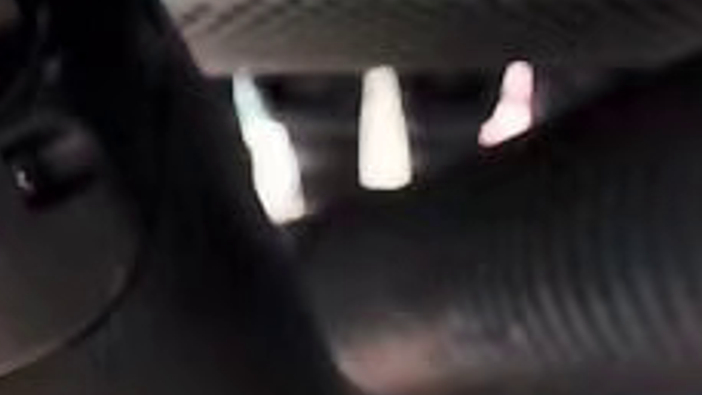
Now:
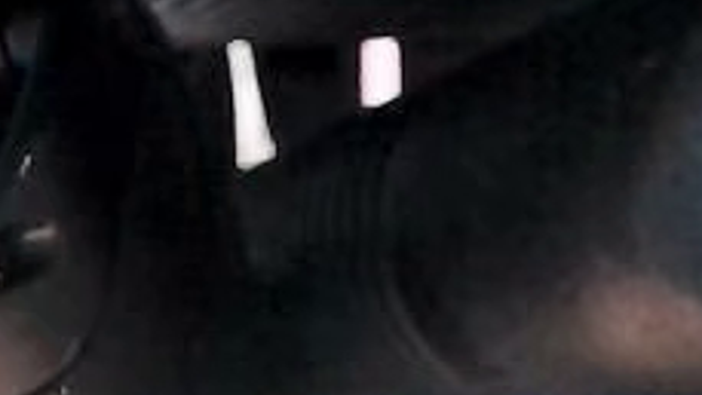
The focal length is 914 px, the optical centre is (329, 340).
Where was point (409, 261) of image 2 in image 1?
moved
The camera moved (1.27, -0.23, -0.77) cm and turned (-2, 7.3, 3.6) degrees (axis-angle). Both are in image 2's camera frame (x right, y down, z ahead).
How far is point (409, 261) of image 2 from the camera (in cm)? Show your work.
Same point in image 1: it moved, so can't triangulate
Depth by eye ≈ 7.8 cm
